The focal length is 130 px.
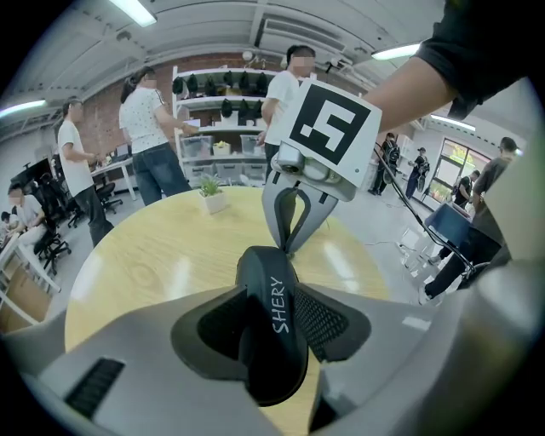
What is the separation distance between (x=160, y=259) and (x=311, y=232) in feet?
0.788

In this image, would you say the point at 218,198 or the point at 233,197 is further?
the point at 233,197

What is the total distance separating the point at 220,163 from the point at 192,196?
183.7 centimetres

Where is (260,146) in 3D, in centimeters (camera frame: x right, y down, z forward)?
(-17.3, -108.6, 175.2)

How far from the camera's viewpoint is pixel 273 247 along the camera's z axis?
0.526 ft

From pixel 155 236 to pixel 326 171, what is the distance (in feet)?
1.032

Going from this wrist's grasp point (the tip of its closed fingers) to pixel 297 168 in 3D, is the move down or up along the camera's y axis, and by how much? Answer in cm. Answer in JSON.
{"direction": "up", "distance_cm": 10.7}

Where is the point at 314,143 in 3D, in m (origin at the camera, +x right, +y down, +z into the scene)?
(0.038, -0.068, 0.100)

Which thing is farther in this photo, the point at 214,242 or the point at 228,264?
the point at 214,242

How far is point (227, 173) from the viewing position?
1.998m

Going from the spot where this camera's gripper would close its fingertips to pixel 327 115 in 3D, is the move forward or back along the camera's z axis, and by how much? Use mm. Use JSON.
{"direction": "back", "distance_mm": 25}

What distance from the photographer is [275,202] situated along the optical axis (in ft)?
0.543

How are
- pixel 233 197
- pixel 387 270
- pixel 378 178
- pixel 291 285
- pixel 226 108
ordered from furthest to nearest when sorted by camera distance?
1. pixel 378 178
2. pixel 226 108
3. pixel 387 270
4. pixel 233 197
5. pixel 291 285

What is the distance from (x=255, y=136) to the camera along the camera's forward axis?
162.8cm

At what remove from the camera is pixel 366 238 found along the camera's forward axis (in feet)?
4.692

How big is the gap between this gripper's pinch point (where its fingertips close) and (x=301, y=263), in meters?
0.095

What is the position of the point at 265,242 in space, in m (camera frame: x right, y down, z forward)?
(-0.012, 0.040, 0.230)

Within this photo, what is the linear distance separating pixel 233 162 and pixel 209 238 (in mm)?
2019

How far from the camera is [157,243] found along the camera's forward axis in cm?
19.4

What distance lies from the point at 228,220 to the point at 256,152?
1.865 m

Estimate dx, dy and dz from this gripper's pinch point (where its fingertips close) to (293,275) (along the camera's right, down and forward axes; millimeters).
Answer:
(15, 6, 20)

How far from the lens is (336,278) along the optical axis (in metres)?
0.174

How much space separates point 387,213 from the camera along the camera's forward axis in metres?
2.039

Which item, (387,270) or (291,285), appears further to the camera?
(387,270)

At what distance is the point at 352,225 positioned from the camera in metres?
1.648

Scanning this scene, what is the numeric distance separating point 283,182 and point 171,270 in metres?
0.206

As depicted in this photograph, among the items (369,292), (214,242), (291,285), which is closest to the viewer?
(291,285)
